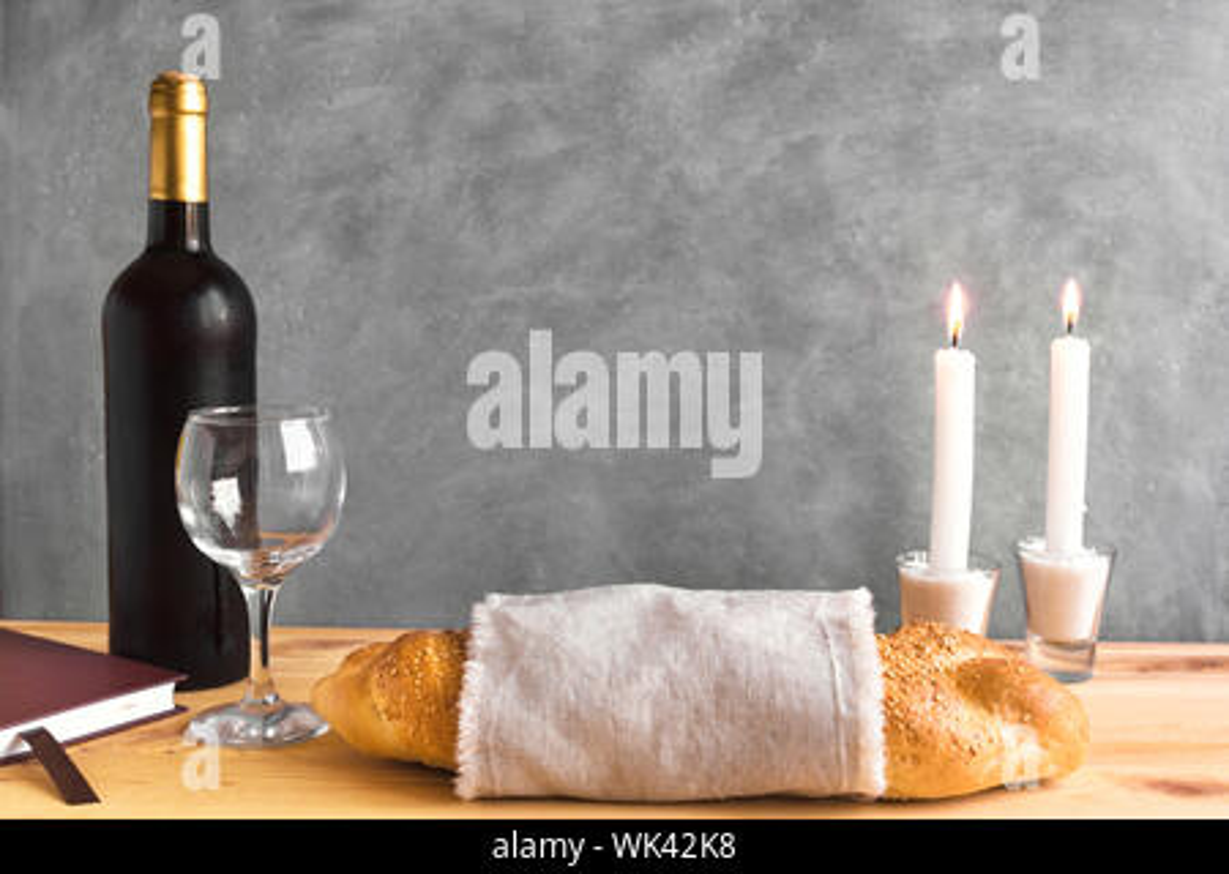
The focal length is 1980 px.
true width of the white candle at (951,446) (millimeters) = 18
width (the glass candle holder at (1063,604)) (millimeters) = 41
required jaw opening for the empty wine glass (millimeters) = 62
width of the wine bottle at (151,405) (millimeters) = 72
